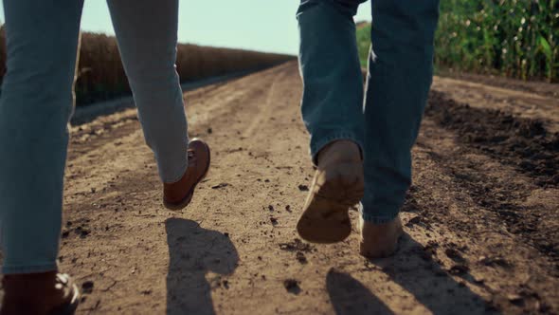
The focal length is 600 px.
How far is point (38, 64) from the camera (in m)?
1.29
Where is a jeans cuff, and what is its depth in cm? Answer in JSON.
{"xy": [333, 138], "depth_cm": 138.2}
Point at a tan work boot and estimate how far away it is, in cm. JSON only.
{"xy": [333, 194], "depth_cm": 135.3}
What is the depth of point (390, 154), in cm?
149.4
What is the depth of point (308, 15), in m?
1.51
